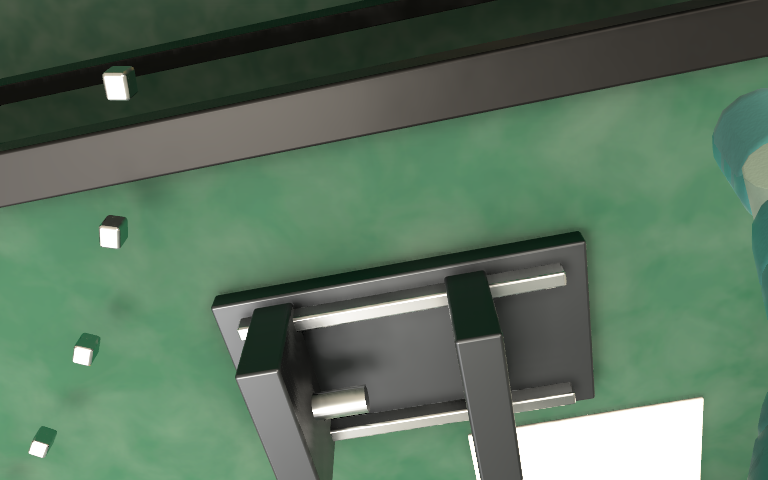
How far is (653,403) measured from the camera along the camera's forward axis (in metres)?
0.443

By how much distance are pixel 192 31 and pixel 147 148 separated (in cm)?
78.1

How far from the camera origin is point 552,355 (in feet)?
1.324

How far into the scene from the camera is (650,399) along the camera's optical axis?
441 millimetres

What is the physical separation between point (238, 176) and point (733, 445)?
0.389m

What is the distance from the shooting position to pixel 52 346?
413 millimetres

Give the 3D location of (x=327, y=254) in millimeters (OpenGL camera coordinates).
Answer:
(-33, -9, -382)

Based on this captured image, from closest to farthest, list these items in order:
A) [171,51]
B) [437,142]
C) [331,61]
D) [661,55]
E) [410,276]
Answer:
[661,55] → [437,142] → [410,276] → [171,51] → [331,61]

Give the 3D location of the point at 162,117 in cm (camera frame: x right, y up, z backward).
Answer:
(-11.1, 6.2, -32.8)

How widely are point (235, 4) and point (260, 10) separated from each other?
39 mm

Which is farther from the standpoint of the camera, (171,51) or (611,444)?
(171,51)

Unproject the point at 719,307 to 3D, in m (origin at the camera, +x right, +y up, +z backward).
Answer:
(0.208, -0.042, -0.404)

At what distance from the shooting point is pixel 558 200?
0.367m

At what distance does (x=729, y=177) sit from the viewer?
11.0cm

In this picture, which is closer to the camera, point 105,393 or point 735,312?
point 735,312

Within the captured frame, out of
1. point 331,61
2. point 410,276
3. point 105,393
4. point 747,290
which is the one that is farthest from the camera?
point 331,61

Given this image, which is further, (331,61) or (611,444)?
(331,61)

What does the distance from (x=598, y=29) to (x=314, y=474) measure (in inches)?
10.86

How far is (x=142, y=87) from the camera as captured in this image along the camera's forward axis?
3.542 ft

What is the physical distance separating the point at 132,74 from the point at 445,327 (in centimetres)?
22.0

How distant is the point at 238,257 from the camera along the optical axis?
383 mm

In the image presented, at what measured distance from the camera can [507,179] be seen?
1.182ft

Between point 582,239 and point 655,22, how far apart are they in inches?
4.70
